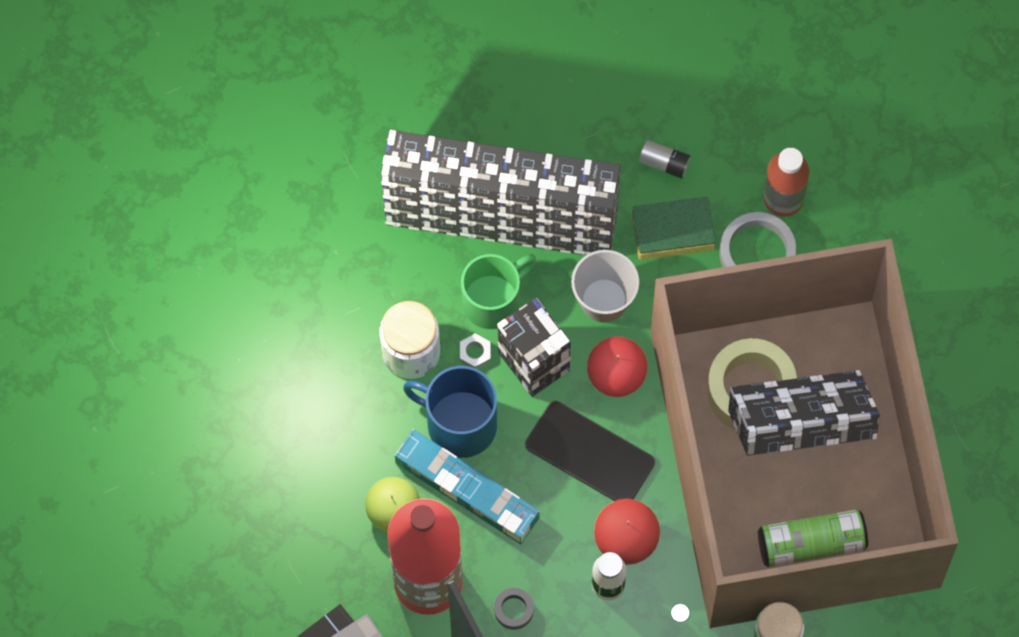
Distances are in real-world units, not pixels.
The point at (819,510) lies at a distance from the point at (567,103) of about 2 feet.
The distance from the camera to the phone near (589,452) is 17 feet.
In the real scene, the battery near (665,158) and the box near (499,193) are separated by 1 foot, point to point.
The z-distance from the camera to the battery near (665,158) is 18 feet.
Taking depth into account, the point at (693,277) and the point at (911,46) are 2 feet apart.
Measured from the camera, the box near (499,193) is 17 feet away.
The straight-line distance between the point at (367,283) and the point at (122,216) is 1 foot.
Along the camera's viewing axis, the bottle near (425,555) is 16 feet out.
